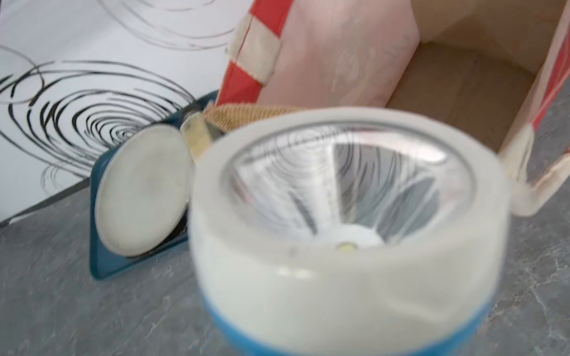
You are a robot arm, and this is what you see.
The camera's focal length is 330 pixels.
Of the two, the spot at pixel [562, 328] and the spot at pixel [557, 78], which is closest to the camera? the spot at pixel [557, 78]
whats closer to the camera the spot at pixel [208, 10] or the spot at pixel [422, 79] the spot at pixel [422, 79]
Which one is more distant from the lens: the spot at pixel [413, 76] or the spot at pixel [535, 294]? the spot at pixel [413, 76]
